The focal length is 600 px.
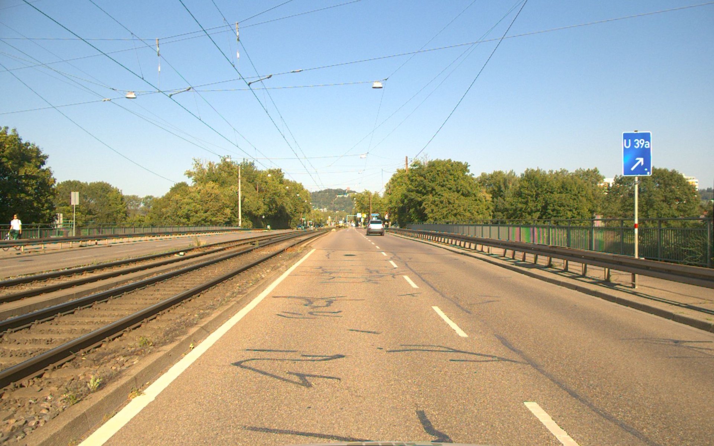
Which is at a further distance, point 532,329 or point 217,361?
point 532,329

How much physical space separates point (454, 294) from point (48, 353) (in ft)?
26.9

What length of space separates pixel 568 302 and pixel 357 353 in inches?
237

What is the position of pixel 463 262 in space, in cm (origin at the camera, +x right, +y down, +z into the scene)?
(361, 148, 2143)

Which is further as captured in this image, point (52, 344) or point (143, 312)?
point (143, 312)

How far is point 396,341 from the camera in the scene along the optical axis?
7.84 meters

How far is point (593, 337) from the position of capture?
8.07m

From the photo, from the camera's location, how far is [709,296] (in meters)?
11.1

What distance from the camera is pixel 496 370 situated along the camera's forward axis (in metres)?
6.32

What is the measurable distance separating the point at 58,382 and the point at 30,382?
0.29 m

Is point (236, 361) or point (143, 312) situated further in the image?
point (143, 312)

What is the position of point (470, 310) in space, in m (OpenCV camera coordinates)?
(1.92, 1.55, 10.66)

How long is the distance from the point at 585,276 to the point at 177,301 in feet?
32.9

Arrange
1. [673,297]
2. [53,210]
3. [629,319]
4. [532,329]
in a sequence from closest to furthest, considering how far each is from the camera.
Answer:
[532,329] → [629,319] → [673,297] → [53,210]

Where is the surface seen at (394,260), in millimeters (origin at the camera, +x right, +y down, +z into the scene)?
(1183, 1478, 22502)

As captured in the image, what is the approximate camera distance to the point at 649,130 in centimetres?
1287

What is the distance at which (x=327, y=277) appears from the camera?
16266 mm

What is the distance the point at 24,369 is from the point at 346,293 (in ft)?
24.7

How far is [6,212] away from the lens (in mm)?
38905

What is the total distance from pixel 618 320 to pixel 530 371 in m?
3.91

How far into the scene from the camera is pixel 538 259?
2079 centimetres

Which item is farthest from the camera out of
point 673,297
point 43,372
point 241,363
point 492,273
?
point 492,273

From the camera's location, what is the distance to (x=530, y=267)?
17713mm
